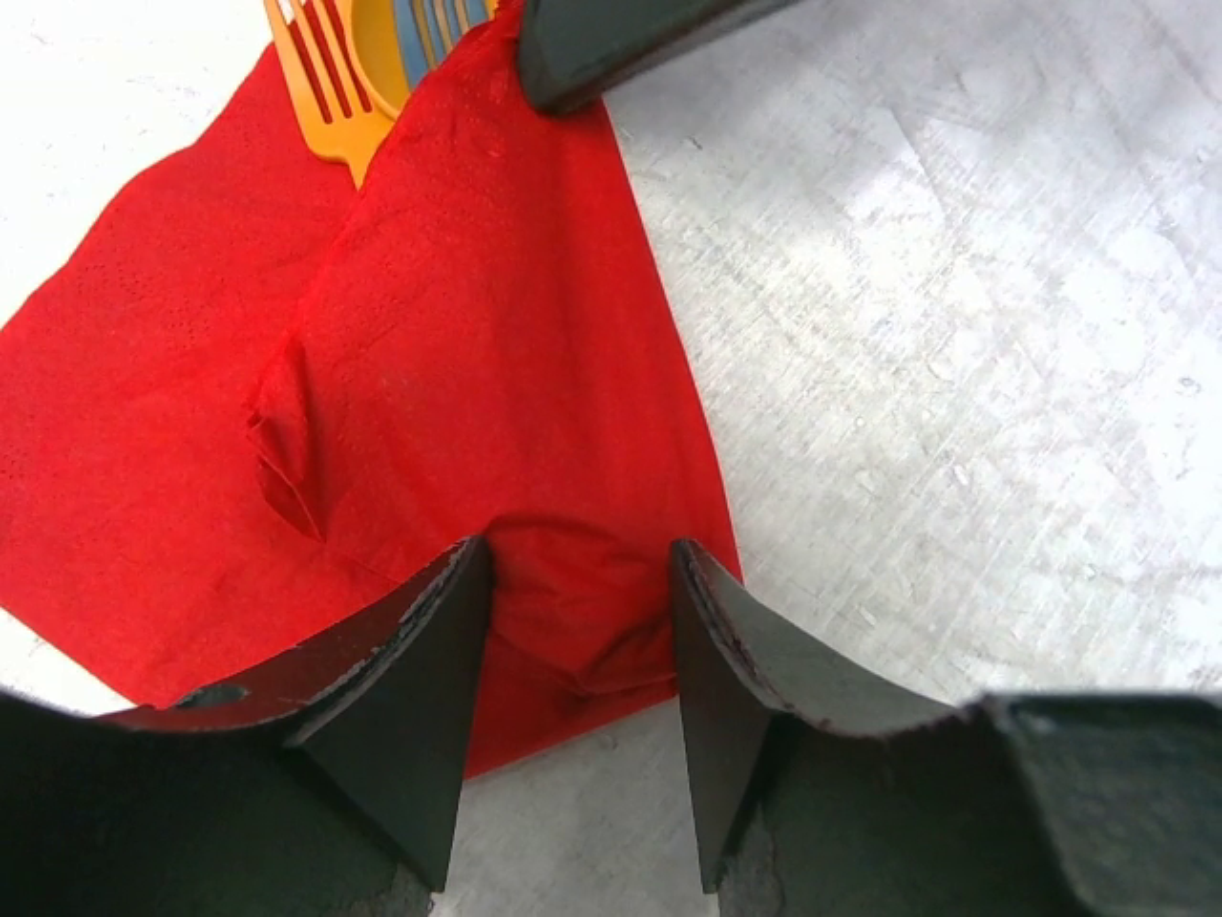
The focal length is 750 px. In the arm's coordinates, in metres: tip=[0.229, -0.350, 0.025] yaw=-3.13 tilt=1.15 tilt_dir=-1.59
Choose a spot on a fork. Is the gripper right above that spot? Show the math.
Fork: pixel (340, 125)
Where the gripper would land: (581, 554)
Gap right in the image ≈ -0.058 m
Gap up in the image ≈ 0.097 m
Image right, in the arm's axes = (cos(yaw), sin(yaw)) = (cos(-3.13), sin(-3.13)) = (-1.000, -0.012)
Image up, in the arm's axes = (-sin(yaw), cos(yaw)) = (0.012, -1.000)
Move = gap right · image right + gap up · image up = -0.058 · (-1.000, -0.012) + 0.097 · (0.012, -1.000) = (0.059, -0.096) m
Goal = tip + move = (0.229, -0.350) + (0.059, -0.096) = (0.288, -0.446) m
Distance to move = √(0.059² + (-0.096)²) = 0.113 m
Lined up (within 0.02 m)? 0.113 ≥ 0.02, so no
